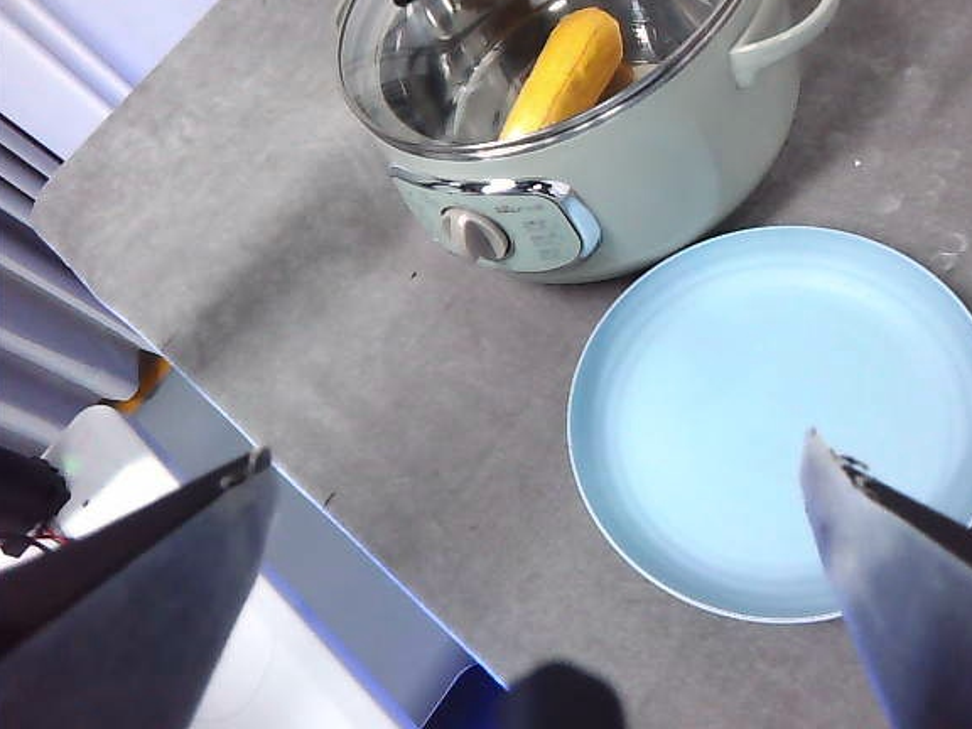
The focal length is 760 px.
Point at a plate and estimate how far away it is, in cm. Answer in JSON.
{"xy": [760, 336], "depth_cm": 40.4}
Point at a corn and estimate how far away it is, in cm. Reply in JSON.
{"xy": [579, 58], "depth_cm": 44.5}
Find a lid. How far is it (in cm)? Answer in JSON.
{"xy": [434, 70], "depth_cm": 48.3}
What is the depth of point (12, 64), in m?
1.195
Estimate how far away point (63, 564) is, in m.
0.087
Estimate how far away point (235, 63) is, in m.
0.747
